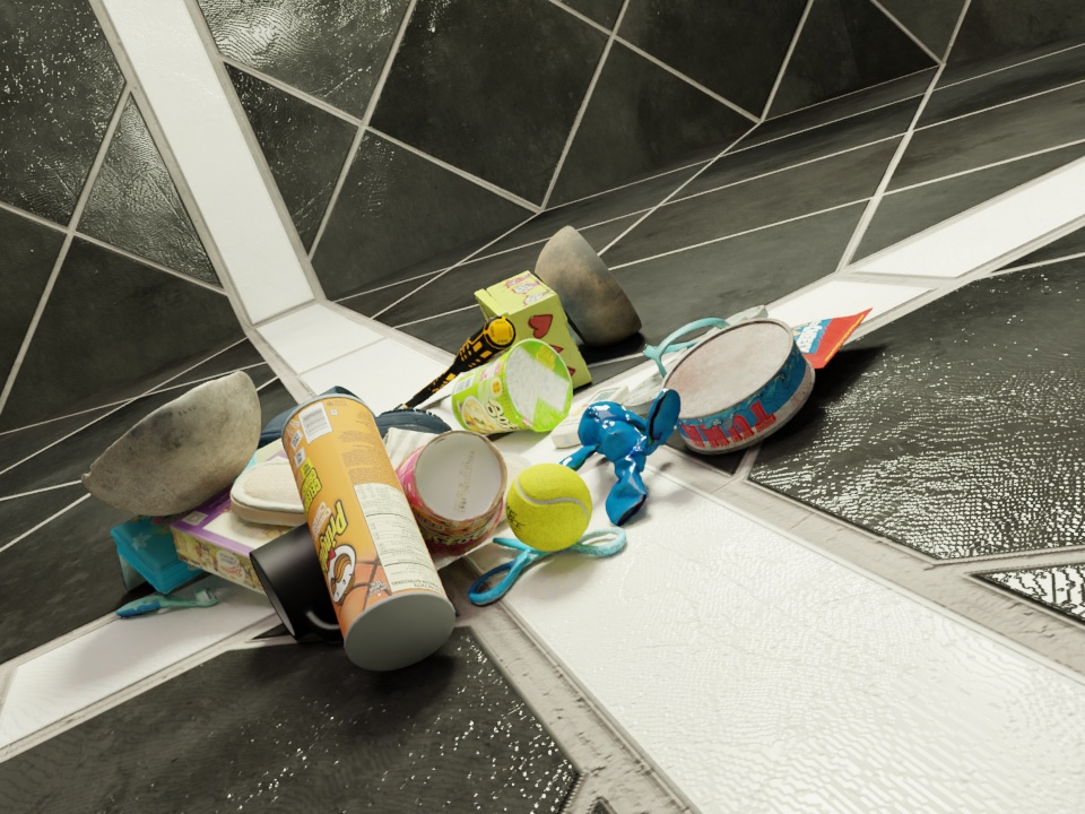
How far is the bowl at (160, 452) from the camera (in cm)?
97.8
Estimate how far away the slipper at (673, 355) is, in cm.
109.7
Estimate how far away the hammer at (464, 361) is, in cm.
123.7
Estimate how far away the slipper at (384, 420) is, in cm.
118.3
